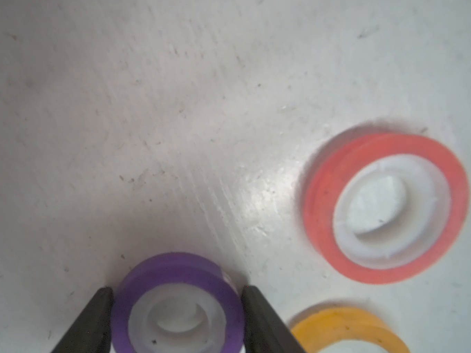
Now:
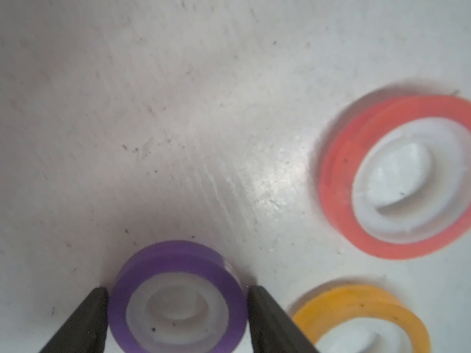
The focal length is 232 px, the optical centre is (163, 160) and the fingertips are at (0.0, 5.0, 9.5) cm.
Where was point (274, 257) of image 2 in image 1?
[264, 280]
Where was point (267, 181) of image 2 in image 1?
[255, 209]
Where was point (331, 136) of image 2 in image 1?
[313, 168]
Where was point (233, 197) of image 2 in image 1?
[223, 224]
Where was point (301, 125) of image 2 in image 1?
[285, 158]
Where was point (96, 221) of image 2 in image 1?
[93, 247]
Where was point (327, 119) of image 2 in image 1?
[309, 153]
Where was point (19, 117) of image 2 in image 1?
[22, 149]
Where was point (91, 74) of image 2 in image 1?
[91, 112]
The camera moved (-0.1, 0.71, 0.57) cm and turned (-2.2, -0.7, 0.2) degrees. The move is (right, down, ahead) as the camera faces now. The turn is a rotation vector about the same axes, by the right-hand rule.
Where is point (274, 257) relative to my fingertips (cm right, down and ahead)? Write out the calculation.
Match in image 1: (264, 280)
Lens distortion: small, but non-square pixels can throw off triangulation
Depth ≈ 9.0 cm
Right of the camera ≈ 4.3 cm
Down from the camera ≈ 3.5 cm
Offset = (right, down, depth) − fingertips = (4.3, 3.5, 9.0) − (0.0, 5.0, 9.5) = (4.3, -1.5, -0.5) cm
Would the fingertips close on that exact spot? maybe
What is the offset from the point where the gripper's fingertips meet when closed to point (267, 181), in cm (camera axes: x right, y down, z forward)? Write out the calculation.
Match in image 1: (255, 209)
Lens distortion: small, but non-square pixels can throw off triangulation
Depth ≈ 8.2 cm
Right of the camera = (x − centre x) × depth ÷ focal length = (267 − 163) × 8.2 ÷ 232 = 3.7 cm
Down from the camera = (y − centre y) × depth ÷ focal length = (181 − 160) × 8.2 ÷ 232 = 0.7 cm
Offset = (right, down, depth) − fingertips = (3.7, 0.7, 8.2) − (0.0, 5.0, 9.5) = (3.7, -4.3, -1.3) cm
Would the fingertips close on that exact spot? no
